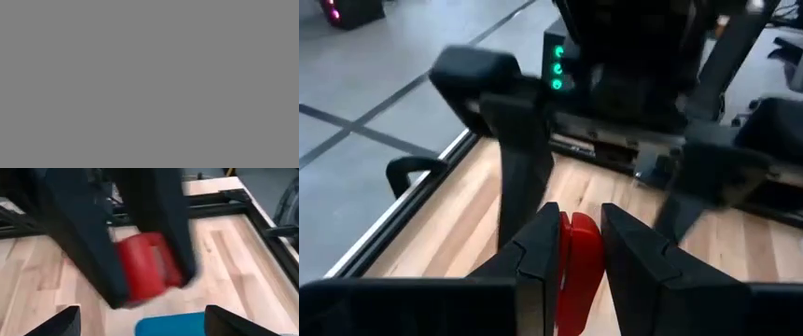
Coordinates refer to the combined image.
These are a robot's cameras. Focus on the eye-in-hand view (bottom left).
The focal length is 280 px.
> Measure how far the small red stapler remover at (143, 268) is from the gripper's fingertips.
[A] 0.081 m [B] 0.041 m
B
